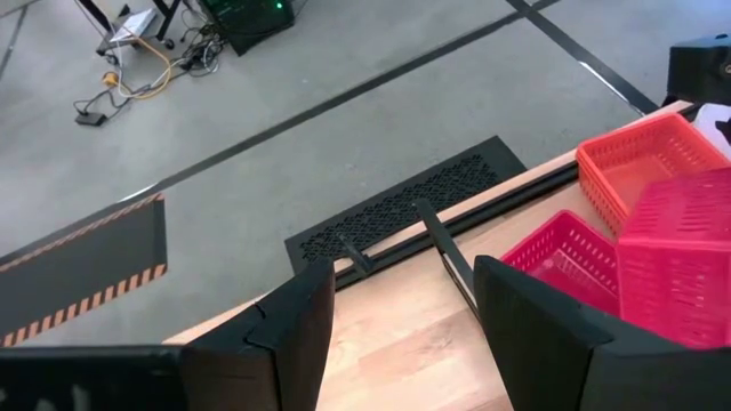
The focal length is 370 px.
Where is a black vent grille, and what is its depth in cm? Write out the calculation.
Pixel: (400, 206)
Endpoints: (292, 262), (512, 151)
Apparent size = √((512 - 292)² + (262 - 151)²) = 246 px
Physical size ≈ 59.3 cm
Depth = focal length · physical size / apparent size = 370 · 59.3 / 246 = 89.2 cm
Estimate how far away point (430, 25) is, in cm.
213.6
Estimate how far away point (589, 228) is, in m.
0.372
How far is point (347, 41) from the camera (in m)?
2.257
